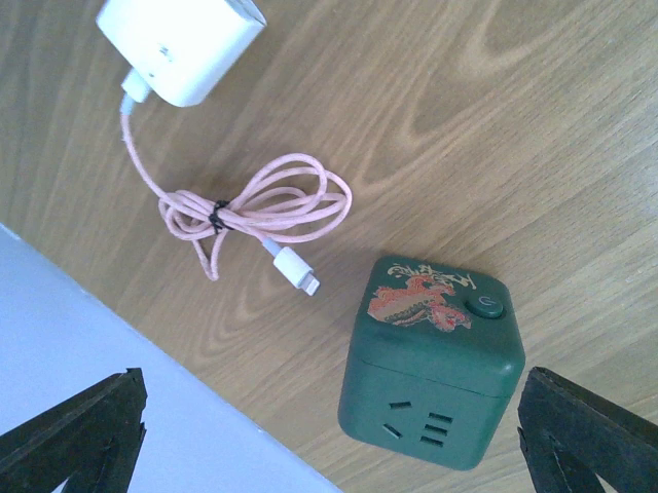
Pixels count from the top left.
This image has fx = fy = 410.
Does the extended centerline of the gripper come within 1.7 cm of the dark green cube adapter at column 437, row 356? Reply YES or NO. NO
If you want to line up with the white plug at column 181, row 45, is it a left or a right move? Left
How far forward until the jaws are level with the white plug at column 181, row 45? Approximately 8.3 cm
How far ahead of your fingertips is the dark green cube adapter at column 437, row 356, counting only the way the gripper faces? Approximately 3.1 cm
Based on the hand-eye camera, up or down to aim at the white plug at column 181, row 45? Up
